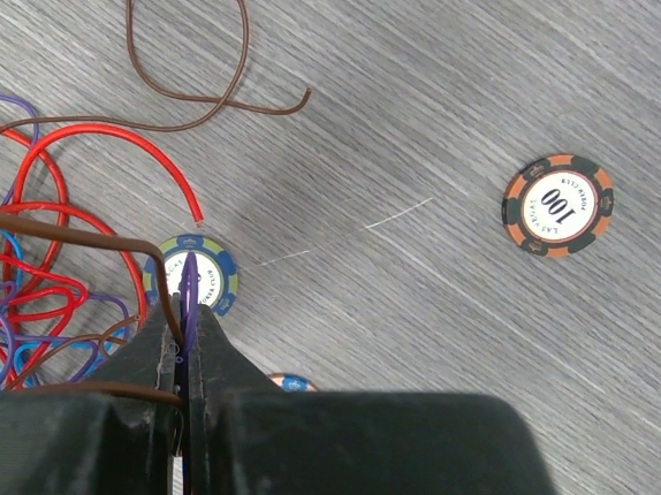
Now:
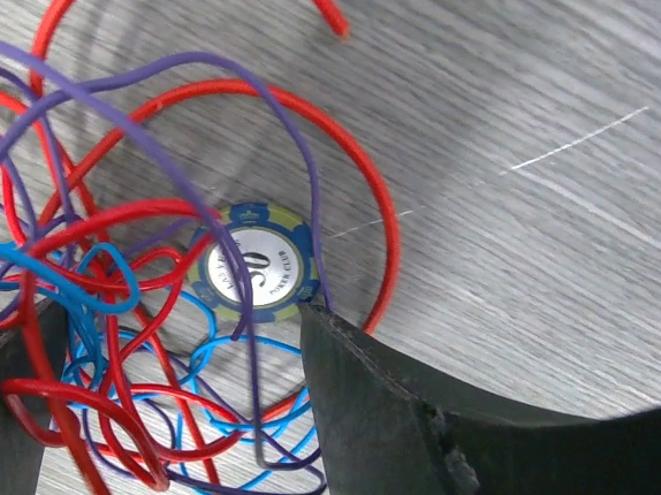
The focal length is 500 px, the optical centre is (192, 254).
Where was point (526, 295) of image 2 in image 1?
[381, 317]
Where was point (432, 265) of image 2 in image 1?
[322, 291]
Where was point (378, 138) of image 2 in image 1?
[289, 200]
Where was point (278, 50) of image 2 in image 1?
[233, 140]
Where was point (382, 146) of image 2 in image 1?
[291, 206]
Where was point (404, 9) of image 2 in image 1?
[304, 128]
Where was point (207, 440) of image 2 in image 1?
hidden
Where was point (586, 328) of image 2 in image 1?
[420, 345]
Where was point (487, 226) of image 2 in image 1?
[354, 265]
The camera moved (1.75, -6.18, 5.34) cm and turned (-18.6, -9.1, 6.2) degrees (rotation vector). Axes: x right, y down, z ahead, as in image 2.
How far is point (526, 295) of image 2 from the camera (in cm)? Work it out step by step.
In image 1: (381, 317)
Lens distortion: small
Corrected for the turn = (381, 317) rotated by (18.6, 9.1, -6.2) degrees = (481, 124)
Parallax in y = 124 − 295 = -171 px
Pixels from centre = 124 − 254 = -130 px
Depth = (focal length × move down − pixels from centre × move ahead) / parallax = (500 × (-6.18) − (-130) × 5.34) / (-171) = (-3090 − (-694.2)) / (-171) = -2395.8 / (-171) = 14.0 cm
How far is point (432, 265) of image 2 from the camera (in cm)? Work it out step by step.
In image 1: (322, 291)
Lens distortion: small
Corrected for the turn = (322, 291) rotated by (18.6, 9.1, -6.2) degrees = (412, 103)
Parallax in y = 103 − 265 = -162 px
Pixels from centre = 103 − 254 = -151 px
Depth = (focal length × move down − pixels from centre × move ahead) / parallax = (500 × (-6.18) − (-151) × 5.34) / (-162) = (-3090 − (-806.34)) / (-162) = -2283.66 / (-162) = 14.1 cm
